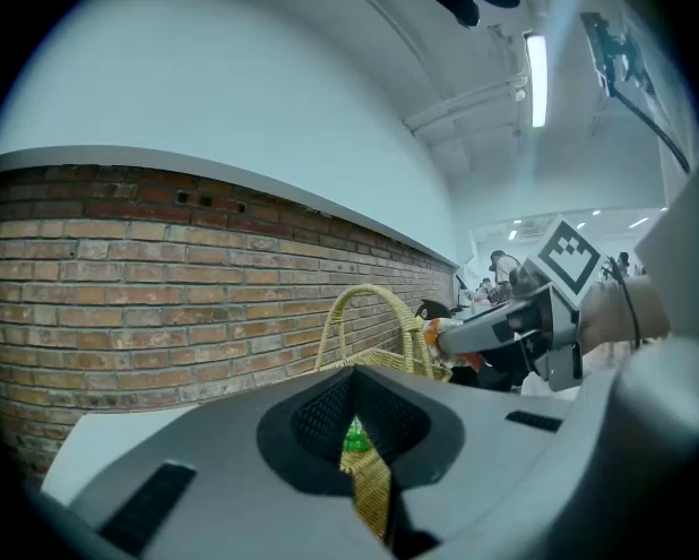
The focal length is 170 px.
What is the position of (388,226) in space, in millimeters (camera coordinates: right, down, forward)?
(216, -296, 913)

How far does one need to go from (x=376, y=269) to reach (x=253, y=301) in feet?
2.330

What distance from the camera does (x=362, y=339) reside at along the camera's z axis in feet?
2.935

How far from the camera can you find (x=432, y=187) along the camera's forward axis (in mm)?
1775

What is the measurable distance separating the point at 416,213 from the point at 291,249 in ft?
3.520

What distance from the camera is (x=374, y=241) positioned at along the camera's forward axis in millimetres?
1045

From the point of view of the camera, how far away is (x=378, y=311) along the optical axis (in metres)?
1.017

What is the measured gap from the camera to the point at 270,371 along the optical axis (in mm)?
537

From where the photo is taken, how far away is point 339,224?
835mm

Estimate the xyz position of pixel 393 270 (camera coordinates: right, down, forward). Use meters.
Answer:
(0.306, -0.064, 1.179)

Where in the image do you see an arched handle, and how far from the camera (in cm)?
[404,316], 15.7 cm

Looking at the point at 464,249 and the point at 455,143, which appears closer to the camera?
the point at 455,143

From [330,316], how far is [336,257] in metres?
0.585

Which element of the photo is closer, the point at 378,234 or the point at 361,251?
the point at 361,251

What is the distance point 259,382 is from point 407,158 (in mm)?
1837

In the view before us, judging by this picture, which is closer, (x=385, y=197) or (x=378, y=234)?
(x=385, y=197)

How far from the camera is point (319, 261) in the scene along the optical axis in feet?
2.408

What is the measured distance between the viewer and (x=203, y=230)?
0.419 meters
